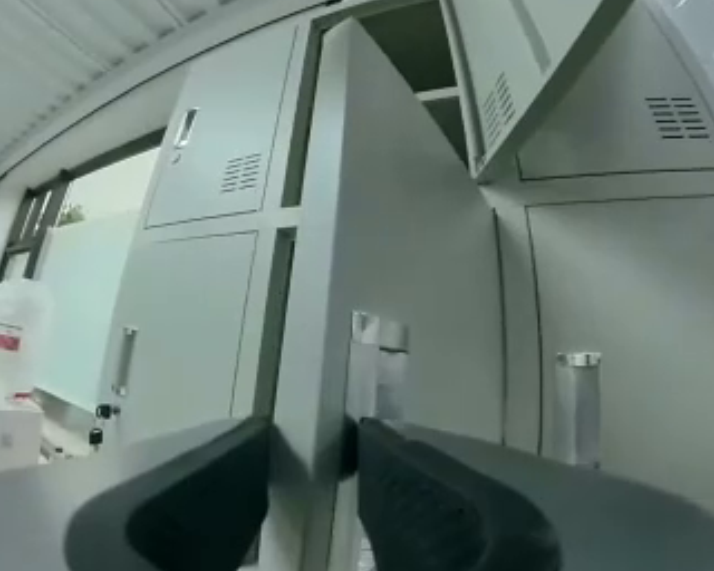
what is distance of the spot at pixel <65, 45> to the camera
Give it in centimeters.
138.8 cm.
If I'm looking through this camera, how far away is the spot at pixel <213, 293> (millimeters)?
432 mm.
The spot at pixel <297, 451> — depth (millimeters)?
108 mm.
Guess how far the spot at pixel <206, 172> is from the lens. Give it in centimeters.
50.5 cm.
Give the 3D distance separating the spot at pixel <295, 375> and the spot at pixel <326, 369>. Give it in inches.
0.4 in.
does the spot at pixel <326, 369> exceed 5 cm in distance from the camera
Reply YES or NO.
YES.
